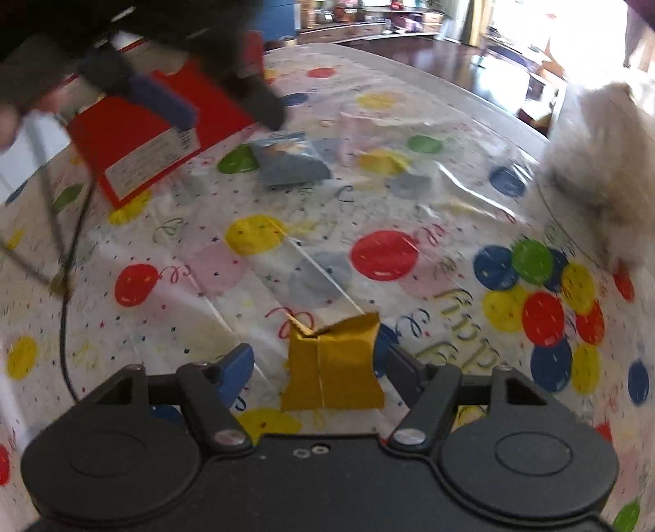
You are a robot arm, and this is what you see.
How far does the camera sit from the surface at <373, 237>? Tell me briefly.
From where the picture was taken, the surface at <373, 237> is about 22.3 cm away.
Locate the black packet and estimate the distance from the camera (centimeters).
I'd need a view that shows the black packet, and this one doesn't.
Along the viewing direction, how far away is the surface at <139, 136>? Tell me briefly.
Relative to the camera, the surface at <139, 136> sits at a depth of 21.7 cm.
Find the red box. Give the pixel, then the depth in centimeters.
<156, 131>, 22.7 cm
